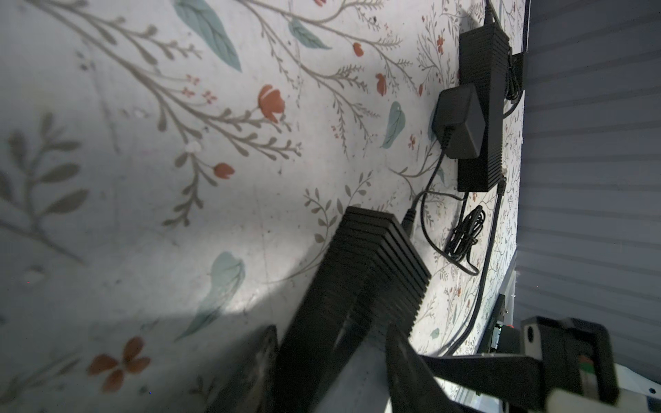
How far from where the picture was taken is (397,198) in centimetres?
16.2

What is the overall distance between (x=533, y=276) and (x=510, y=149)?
1.324ft

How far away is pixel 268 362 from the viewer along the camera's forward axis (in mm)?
80

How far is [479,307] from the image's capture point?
13.54 inches

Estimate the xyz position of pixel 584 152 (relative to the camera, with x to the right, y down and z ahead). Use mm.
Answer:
(549, -109, 500)

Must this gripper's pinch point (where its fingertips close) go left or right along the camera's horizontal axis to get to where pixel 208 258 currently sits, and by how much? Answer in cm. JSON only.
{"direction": "left", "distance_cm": 4.0}

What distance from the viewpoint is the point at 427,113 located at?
18.3 centimetres

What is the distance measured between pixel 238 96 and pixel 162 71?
21 millimetres

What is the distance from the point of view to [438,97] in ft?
0.639

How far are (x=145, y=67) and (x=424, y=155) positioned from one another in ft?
0.577

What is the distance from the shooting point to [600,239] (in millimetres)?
523

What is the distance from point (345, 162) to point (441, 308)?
20.6cm

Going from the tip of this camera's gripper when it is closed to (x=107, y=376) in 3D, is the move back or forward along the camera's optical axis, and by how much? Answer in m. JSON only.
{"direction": "back", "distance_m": 0.033}

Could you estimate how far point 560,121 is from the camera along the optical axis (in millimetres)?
512

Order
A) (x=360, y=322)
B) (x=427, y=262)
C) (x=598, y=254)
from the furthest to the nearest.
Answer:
(x=598, y=254)
(x=427, y=262)
(x=360, y=322)

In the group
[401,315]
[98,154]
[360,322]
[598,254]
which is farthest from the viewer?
[598,254]

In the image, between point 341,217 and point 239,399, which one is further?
point 341,217

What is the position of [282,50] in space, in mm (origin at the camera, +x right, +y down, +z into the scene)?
(-18, -57, 90)

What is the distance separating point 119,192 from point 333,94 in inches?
3.47

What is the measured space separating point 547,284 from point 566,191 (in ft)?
0.804

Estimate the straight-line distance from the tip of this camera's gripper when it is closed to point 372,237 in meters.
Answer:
0.044

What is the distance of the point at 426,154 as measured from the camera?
0.617ft

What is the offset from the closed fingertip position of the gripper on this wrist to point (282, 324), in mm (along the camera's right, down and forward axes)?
(-20, -3, 6)

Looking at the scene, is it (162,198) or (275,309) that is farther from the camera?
(275,309)

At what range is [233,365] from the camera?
86 mm

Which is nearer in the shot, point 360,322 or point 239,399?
point 239,399

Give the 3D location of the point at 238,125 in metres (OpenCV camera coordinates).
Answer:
(-0.032, -0.026, 0.080)
